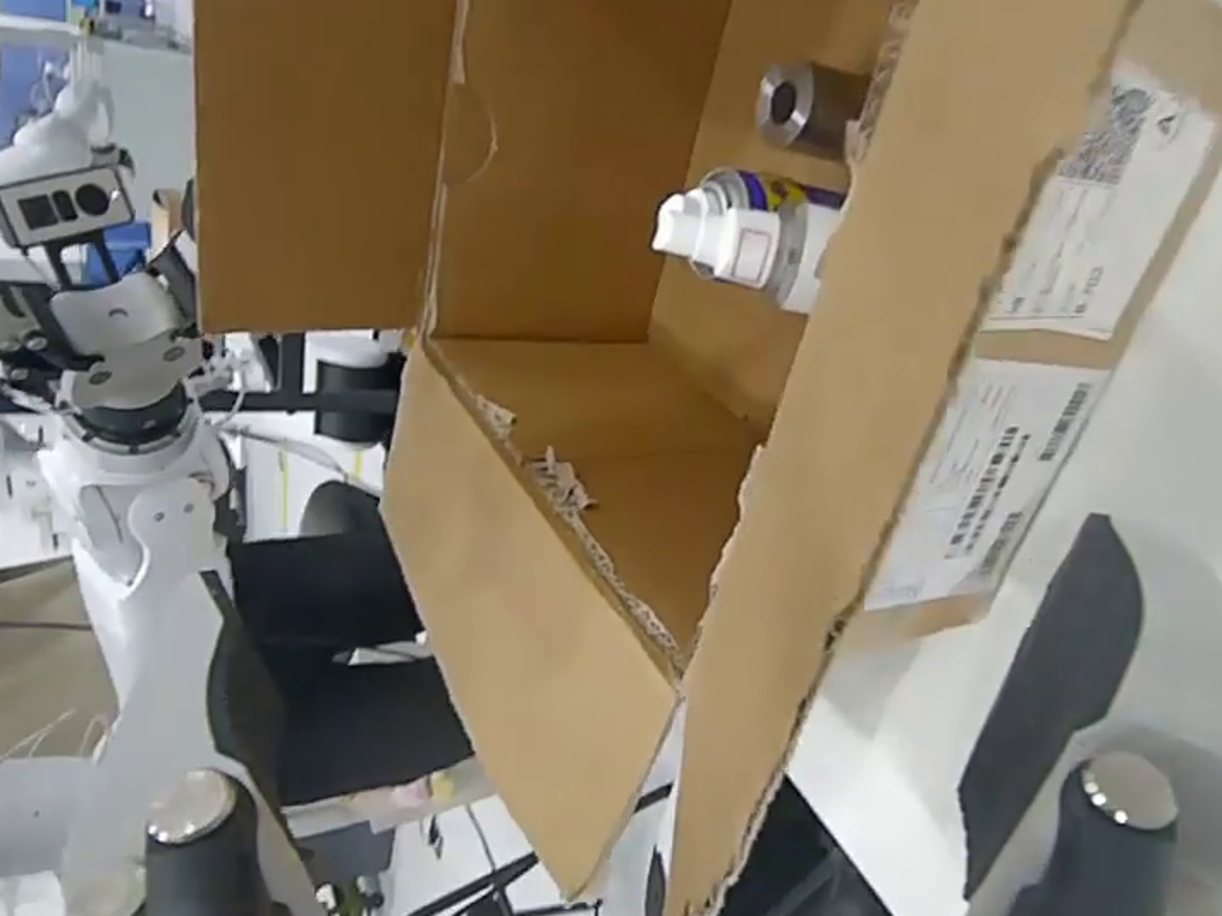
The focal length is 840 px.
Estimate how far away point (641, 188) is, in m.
0.506
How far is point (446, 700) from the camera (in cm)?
102.9
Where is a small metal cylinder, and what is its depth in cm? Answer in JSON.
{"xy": [803, 102], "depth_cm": 35.7}
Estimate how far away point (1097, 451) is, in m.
0.319
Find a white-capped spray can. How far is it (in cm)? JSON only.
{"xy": [743, 238], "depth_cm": 34.0}
